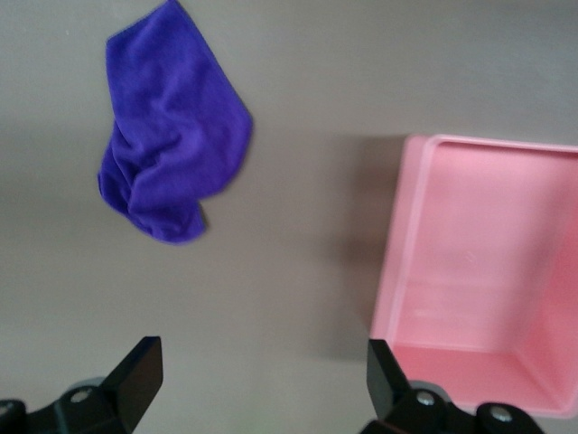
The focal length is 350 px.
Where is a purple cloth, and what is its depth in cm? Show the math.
Location: (183, 124)
Opposite edges: (114, 118), (251, 126)
Size in the image = sqrt((251 - 114)^2 + (126 - 118)^2) = 137 px
True size ≈ 16.1 cm
Depth = focal length * true size / size in the image = 350 * 16.1 / 137 = 41.1 cm
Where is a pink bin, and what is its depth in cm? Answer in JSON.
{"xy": [476, 316], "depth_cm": 49.0}
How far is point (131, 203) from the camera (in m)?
0.423
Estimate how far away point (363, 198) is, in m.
0.445
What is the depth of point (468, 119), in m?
0.409
